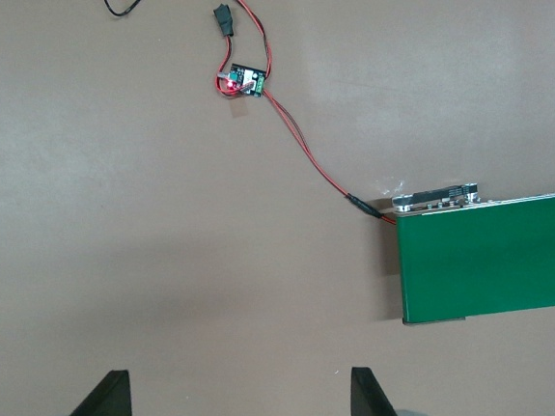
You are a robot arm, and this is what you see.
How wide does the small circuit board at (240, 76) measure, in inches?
about 1.4 in
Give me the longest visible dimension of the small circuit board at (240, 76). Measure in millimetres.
about 49 mm
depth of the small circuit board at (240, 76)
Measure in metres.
about 0.512 m
